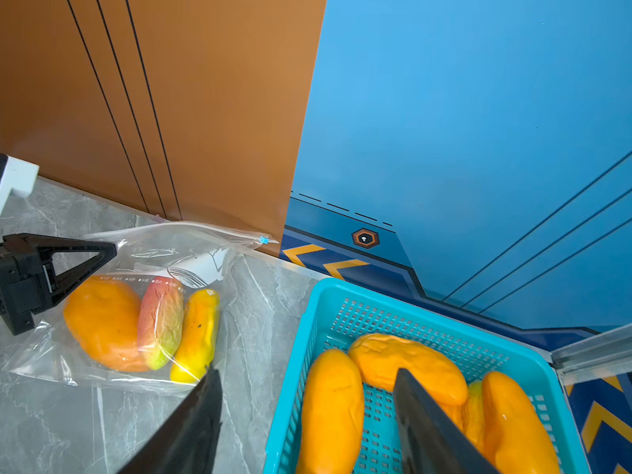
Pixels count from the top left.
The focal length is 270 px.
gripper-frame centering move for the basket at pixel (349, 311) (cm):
5.9 to the right; 19.1 down
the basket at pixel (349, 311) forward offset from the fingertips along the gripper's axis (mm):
245
